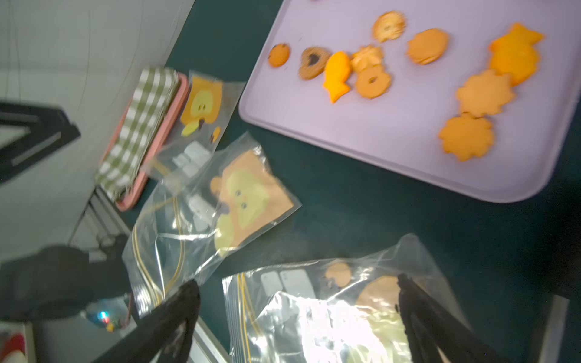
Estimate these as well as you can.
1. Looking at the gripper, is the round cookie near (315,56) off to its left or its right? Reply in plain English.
With respect to the fingers, the round cookie near (315,56) is located on the right.
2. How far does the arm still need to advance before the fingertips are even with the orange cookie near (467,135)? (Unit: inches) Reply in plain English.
Projected onto the approach axis, the distance from the fingertips to the orange cookie near (467,135) comes to 5.2 in.
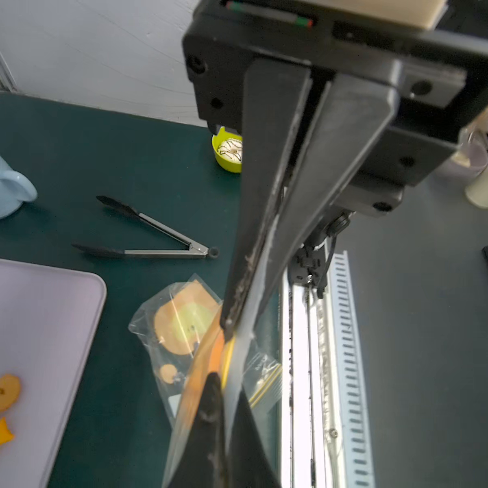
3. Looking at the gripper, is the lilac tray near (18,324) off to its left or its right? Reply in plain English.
With respect to the fingers, the lilac tray is located on the left.
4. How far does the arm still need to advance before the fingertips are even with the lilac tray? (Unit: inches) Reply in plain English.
Projected onto the approach axis, the distance from the fingertips to the lilac tray comes to 9.9 in.
